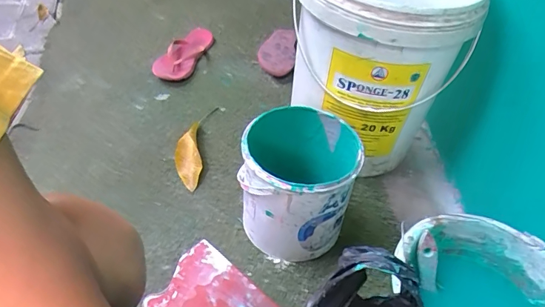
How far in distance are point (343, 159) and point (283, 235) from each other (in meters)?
0.169

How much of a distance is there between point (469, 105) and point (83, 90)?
2.884ft

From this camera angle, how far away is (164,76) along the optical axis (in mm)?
1019

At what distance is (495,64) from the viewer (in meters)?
0.760

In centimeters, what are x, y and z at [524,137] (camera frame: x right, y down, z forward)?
(54.2, -3.4, 89.9)

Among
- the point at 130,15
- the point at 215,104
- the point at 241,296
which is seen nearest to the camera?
the point at 241,296

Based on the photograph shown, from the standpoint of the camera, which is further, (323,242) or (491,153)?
(491,153)

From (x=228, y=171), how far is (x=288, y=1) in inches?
26.56

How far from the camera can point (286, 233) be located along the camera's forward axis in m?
0.645

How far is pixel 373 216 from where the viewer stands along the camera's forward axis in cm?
78.8

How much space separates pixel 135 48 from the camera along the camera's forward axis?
1.134m

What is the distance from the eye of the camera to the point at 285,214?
614 millimetres

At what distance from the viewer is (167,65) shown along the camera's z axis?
1033 mm

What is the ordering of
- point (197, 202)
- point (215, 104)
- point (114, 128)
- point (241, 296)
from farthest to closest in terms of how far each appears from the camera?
point (215, 104) > point (114, 128) > point (197, 202) > point (241, 296)

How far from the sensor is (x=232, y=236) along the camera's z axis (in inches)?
28.68

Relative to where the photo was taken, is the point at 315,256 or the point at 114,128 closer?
the point at 315,256

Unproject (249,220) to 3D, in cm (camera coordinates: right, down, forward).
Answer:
(-3.7, 11.1, 69.0)

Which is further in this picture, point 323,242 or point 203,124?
point 203,124

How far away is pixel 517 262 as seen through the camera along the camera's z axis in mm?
584

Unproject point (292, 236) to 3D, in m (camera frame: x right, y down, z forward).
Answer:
(0.030, 0.128, 0.647)

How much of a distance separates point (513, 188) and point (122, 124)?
2.957 feet

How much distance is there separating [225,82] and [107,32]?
1.390ft

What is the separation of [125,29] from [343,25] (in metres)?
0.811
